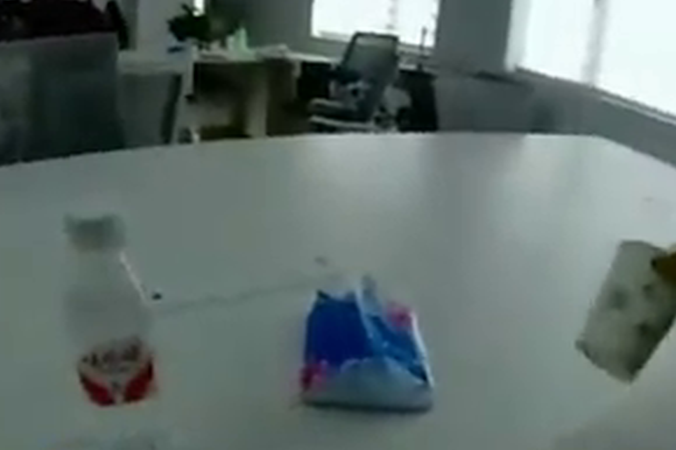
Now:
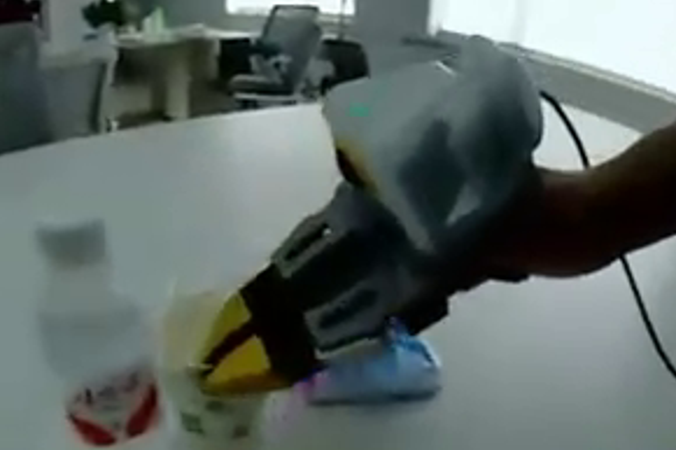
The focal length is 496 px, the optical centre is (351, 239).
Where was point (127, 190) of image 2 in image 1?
[183, 198]
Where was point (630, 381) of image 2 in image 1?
[626, 422]
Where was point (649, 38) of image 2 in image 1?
out of view
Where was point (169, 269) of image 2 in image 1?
[207, 272]
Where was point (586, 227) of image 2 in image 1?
moved
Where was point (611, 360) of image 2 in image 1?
[611, 399]
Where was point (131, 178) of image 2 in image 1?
[190, 188]
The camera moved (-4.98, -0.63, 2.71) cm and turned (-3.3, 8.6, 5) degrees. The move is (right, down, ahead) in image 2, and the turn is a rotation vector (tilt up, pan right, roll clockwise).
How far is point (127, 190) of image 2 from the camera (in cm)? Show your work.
Same point in image 1: (183, 198)
Lens distortion: too large to triangulate
Depth by eye ≈ 63.1 cm
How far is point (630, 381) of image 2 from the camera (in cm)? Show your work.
Same point in image 1: (626, 422)
Lens distortion: too large to triangulate
Depth by eye ≈ 35.3 cm
